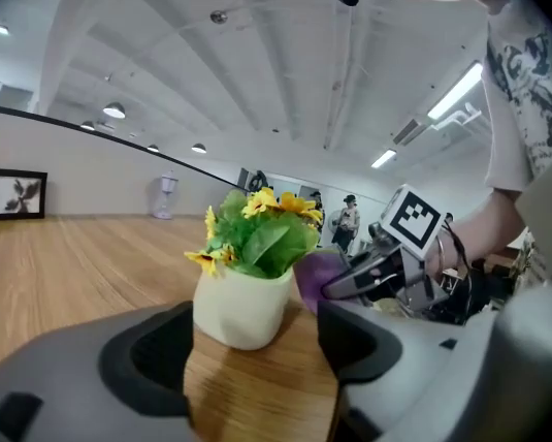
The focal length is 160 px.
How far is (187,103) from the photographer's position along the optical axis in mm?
3581

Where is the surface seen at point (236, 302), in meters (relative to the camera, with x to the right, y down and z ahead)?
(-0.033, 0.071, 0.123)

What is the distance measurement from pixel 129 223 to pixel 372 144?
5.395 meters

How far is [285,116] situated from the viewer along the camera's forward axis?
13.259 ft

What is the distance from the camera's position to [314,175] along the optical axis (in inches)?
212.60

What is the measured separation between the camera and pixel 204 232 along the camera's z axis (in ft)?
1.634

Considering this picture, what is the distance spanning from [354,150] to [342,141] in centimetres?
56.5

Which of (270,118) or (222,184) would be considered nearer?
(222,184)

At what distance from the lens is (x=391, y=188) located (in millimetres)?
4857

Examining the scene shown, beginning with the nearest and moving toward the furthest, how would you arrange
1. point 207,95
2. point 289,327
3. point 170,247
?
point 289,327 → point 170,247 → point 207,95

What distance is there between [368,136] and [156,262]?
16.832 feet

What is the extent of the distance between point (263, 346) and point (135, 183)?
618 mm

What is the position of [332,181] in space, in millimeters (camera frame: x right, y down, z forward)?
(2001, -1394, 5316)

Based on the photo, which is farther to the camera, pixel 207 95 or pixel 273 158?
pixel 273 158

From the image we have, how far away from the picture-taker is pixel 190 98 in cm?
336.6

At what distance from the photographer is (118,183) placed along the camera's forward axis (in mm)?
349

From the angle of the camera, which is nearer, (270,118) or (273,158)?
(270,118)

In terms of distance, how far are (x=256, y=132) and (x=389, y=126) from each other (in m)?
4.251

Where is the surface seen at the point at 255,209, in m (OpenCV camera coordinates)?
(-0.021, -0.013, 0.160)

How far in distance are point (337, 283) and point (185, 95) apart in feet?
17.394

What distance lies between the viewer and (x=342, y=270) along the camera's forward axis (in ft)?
0.734

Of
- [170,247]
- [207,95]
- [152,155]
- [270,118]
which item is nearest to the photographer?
[170,247]

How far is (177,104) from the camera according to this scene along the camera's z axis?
358.3 centimetres
